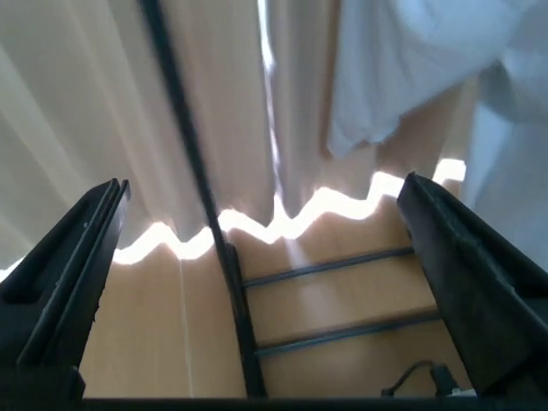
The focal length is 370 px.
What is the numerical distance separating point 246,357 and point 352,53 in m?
0.606

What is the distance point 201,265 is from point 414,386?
51.9cm

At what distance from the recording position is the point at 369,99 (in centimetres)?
63.4

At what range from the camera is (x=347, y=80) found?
0.634 meters

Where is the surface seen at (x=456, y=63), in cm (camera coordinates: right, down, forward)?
(21.0, -16.6, 45.8)

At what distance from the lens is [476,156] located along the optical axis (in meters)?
0.532

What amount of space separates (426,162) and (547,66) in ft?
1.523

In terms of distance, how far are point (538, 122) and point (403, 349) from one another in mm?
530

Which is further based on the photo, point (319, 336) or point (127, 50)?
point (319, 336)

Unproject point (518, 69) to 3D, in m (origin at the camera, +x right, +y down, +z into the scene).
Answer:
(0.251, -0.141, 0.413)

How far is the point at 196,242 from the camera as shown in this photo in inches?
35.11

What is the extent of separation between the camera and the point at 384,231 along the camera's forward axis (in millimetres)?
938

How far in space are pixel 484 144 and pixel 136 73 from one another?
49.3 centimetres

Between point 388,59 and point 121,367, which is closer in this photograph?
point 388,59

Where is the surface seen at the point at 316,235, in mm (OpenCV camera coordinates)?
(103, 75, 938)

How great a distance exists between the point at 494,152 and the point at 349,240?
454 mm

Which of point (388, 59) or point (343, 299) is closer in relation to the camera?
point (388, 59)

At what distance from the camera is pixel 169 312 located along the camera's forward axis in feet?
2.746

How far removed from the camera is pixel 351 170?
0.882 m

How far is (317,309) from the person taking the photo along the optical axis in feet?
2.749

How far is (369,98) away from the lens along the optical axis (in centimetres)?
63.2
